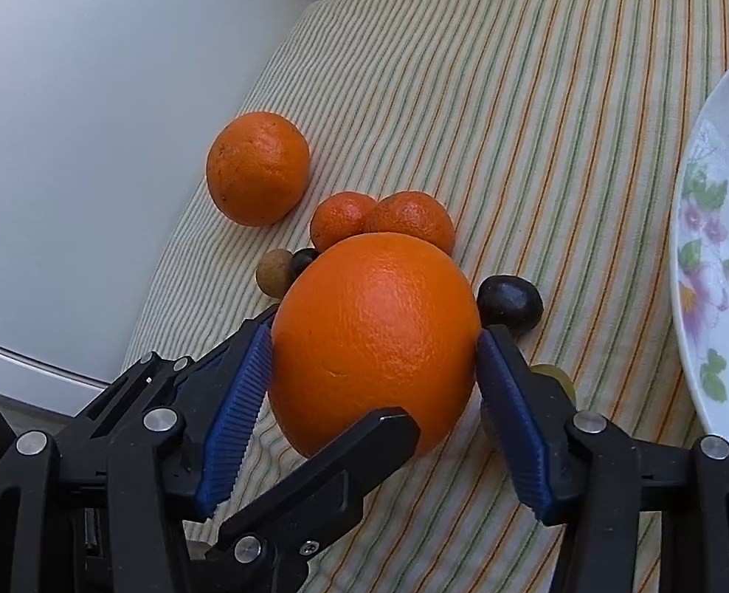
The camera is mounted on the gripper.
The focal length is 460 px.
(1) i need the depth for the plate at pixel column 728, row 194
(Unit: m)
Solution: 0.105
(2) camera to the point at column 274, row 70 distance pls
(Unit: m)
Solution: 0.360
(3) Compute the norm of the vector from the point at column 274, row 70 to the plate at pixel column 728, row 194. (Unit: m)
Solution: 0.363
